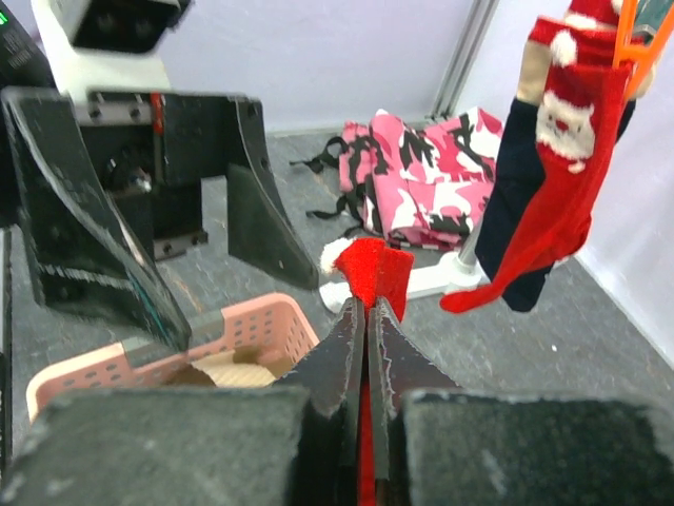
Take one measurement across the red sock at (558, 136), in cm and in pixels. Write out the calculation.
Actual size ≈ 16.9 cm
Edge pixels: (508, 285), (594, 30)
Size in the image = √((594 - 508)² + (285 - 30)²) = 269 px
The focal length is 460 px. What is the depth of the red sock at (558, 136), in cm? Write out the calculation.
Depth = focal length · actual size / size in the image = 460 · 16.9 / 269 = 28.9 cm
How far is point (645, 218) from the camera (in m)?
0.618
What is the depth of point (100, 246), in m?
0.196
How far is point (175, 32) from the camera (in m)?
0.617
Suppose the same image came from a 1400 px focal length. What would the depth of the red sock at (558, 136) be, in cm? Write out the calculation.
Depth = focal length · actual size / size in the image = 1400 · 16.9 / 269 = 88.0 cm
